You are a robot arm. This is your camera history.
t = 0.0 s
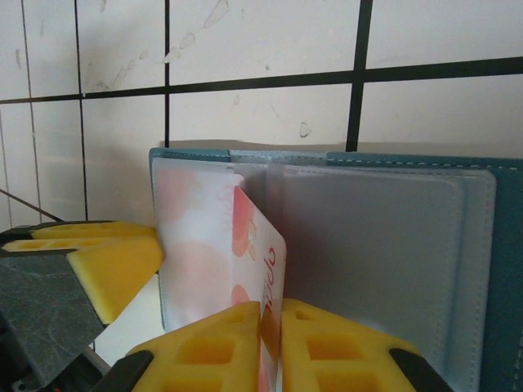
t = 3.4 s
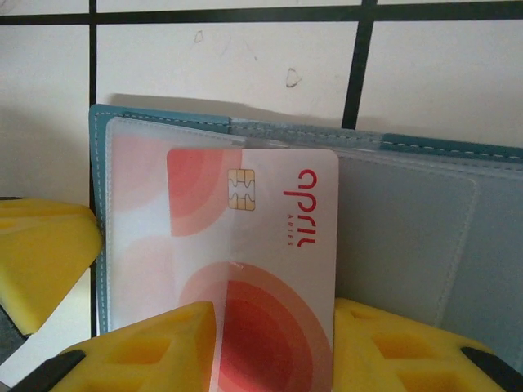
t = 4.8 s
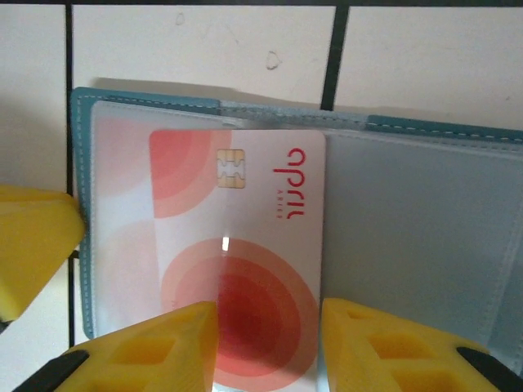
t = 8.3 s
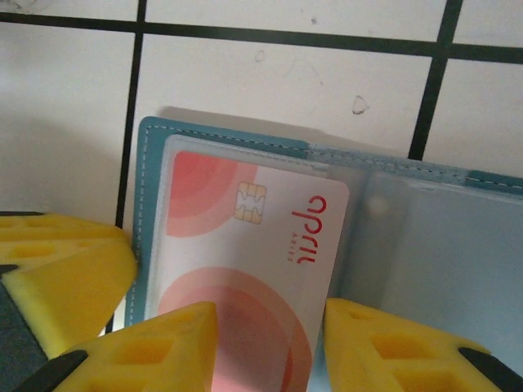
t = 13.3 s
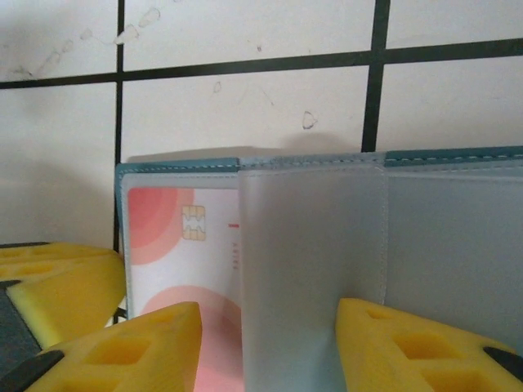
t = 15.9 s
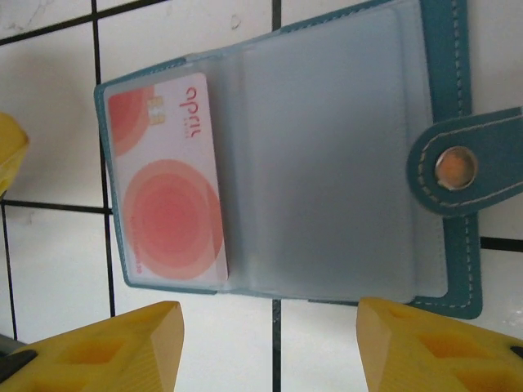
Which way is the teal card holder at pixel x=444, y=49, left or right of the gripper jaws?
Right
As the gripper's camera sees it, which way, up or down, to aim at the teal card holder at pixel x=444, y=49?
Up
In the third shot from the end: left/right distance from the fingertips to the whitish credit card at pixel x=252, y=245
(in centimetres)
0.5 cm left
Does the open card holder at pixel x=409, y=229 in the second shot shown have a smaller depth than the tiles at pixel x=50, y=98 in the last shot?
Yes
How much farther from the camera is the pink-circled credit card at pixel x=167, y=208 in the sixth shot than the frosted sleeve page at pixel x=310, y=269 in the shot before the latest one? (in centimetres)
5.6 cm
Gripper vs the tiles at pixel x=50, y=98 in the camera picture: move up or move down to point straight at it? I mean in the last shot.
Up
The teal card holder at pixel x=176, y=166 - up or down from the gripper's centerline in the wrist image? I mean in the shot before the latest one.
Up
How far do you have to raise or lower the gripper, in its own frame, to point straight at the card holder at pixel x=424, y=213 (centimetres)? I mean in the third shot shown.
3.1 cm up
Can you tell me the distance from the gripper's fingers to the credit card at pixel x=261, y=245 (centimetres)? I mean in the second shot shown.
2.3 cm
